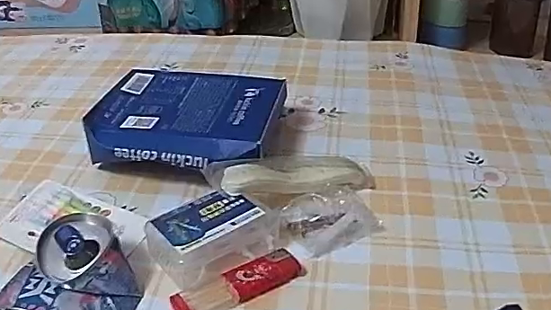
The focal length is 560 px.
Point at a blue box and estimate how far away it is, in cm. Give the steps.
Position in the image: (155, 118)
Opposite edges: (85, 116), (276, 123)
Apparent size = √((276 − 85)² + (123 − 116)²) = 191 px
True size ≈ 15.9 cm
Distance = focal length × true size ÷ apparent size = 560 × 15.9 ÷ 191 = 46.6 cm
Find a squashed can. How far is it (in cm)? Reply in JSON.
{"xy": [80, 252], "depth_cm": 32.5}
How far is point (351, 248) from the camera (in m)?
0.374
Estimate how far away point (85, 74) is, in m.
0.627
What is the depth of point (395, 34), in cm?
75.9
